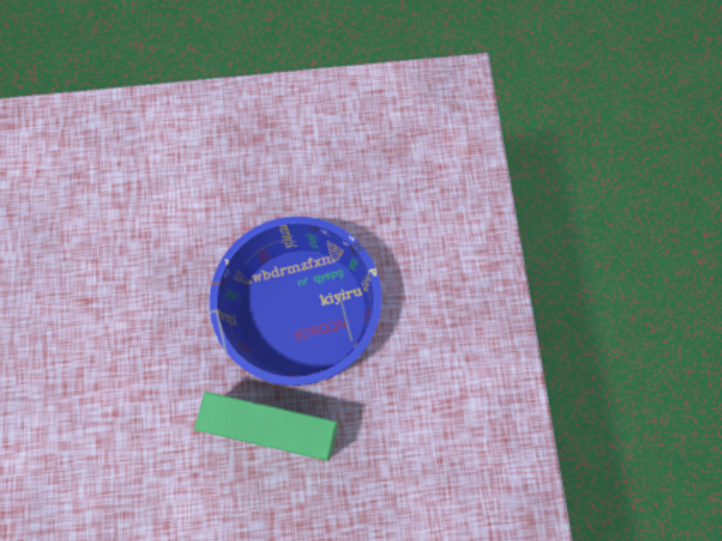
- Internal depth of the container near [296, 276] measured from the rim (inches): 1.7
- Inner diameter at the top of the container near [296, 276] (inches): 3.6
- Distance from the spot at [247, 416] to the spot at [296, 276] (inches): 4.1
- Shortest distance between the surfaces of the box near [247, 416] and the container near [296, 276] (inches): 0.5
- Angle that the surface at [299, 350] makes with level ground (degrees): 0
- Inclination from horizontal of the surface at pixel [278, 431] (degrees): 0
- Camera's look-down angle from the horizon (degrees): 76
